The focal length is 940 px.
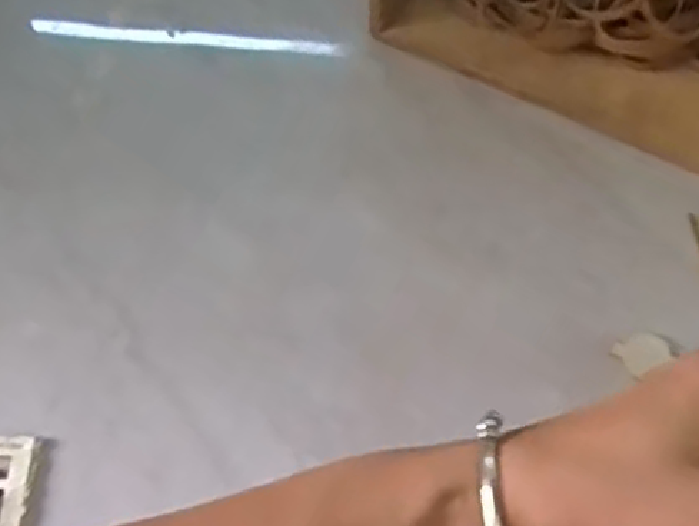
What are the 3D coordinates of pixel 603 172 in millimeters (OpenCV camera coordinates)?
(123, -44, 455)

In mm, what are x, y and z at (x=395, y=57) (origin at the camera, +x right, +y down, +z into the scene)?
(24, -105, 486)

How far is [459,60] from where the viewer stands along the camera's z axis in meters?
0.48

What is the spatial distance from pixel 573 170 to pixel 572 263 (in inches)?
1.97

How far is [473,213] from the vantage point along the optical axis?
450 millimetres

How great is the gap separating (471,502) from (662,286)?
8.44 inches

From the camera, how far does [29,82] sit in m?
0.48

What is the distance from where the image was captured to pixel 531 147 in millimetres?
461

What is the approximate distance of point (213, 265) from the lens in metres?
0.45

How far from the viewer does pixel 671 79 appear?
46.5 centimetres

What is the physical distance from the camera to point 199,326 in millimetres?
431

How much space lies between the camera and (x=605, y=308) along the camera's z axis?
16.70 inches

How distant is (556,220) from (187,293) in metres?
0.18

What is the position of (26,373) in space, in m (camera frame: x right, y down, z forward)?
(-0.146, 0.050, 0.428)

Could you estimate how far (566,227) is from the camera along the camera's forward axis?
44.4 cm
